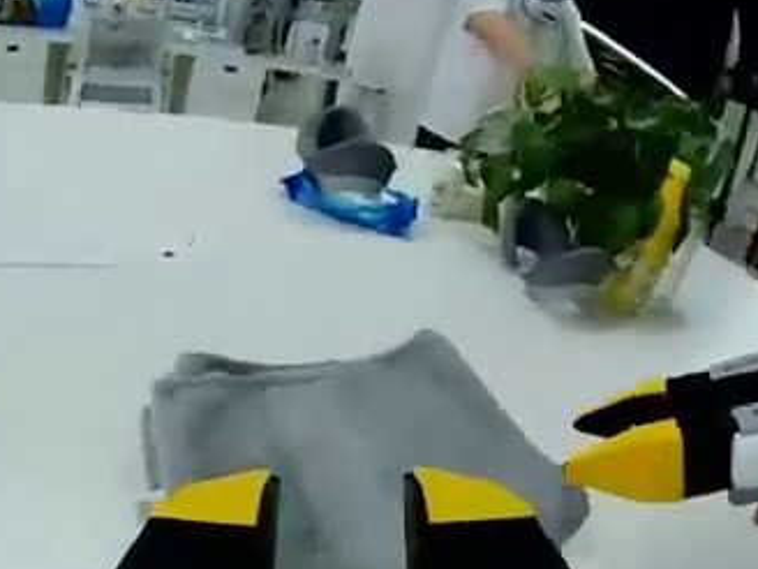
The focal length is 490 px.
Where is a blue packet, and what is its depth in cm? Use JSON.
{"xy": [389, 213], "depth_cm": 60.8}
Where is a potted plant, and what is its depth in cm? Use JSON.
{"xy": [625, 160], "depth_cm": 53.1}
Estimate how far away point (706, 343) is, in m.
0.574
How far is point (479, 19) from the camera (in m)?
1.353
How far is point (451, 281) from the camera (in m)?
0.535
